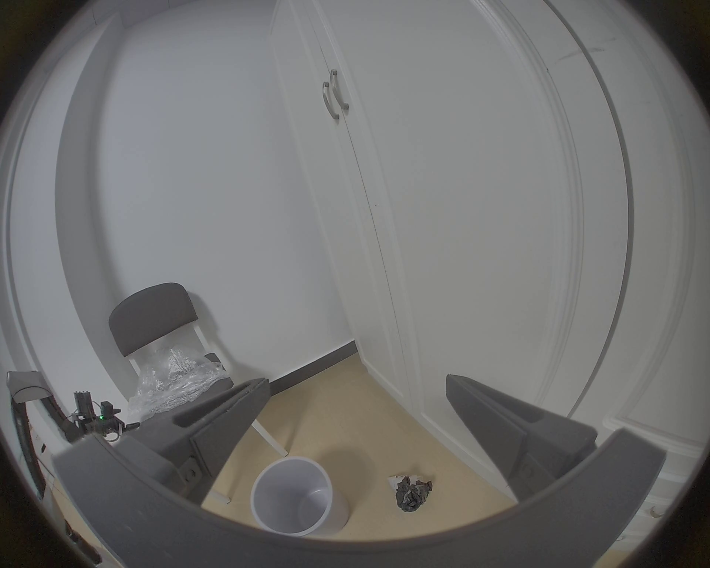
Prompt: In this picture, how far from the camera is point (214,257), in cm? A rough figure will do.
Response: 74 centimetres

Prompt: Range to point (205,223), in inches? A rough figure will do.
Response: 27 inches

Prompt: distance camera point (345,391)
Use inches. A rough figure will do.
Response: 36 inches

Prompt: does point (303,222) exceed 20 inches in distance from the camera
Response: yes

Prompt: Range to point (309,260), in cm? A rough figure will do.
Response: 95 centimetres

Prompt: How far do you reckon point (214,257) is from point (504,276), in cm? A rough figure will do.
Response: 99 centimetres

